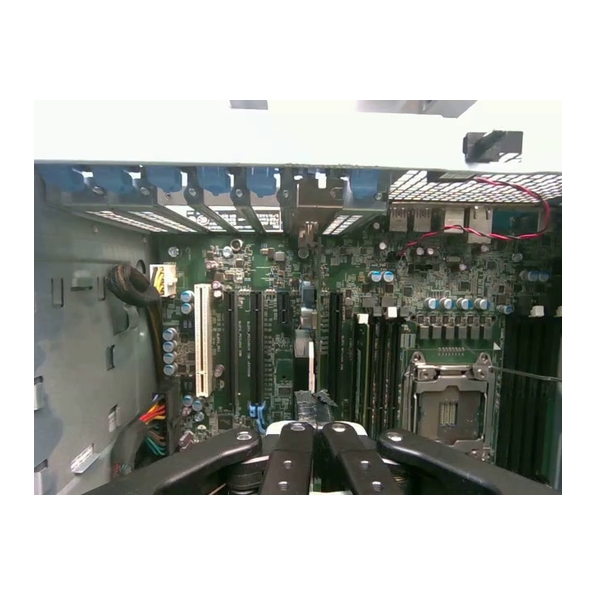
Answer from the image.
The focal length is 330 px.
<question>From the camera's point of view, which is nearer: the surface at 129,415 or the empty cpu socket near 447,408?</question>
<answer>the surface at 129,415</answer>
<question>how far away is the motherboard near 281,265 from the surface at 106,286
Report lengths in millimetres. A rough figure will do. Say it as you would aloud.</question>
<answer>one hundred twenty millimetres</answer>
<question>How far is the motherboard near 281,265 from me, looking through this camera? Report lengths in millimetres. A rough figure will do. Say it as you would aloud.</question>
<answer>two hundred fifty-three millimetres</answer>
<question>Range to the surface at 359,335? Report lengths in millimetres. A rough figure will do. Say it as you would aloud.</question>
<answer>two hundred forty-five millimetres</answer>
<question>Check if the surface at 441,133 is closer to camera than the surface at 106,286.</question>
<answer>yep</answer>
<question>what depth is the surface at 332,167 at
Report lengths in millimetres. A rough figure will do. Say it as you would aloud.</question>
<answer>one hundred four millimetres</answer>
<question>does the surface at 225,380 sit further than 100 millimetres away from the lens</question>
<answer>yep</answer>
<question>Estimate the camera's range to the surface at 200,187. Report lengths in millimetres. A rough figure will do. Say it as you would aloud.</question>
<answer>one hundred forty millimetres</answer>
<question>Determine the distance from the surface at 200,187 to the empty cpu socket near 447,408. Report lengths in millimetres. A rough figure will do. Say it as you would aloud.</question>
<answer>two hundred forty-eight millimetres</answer>
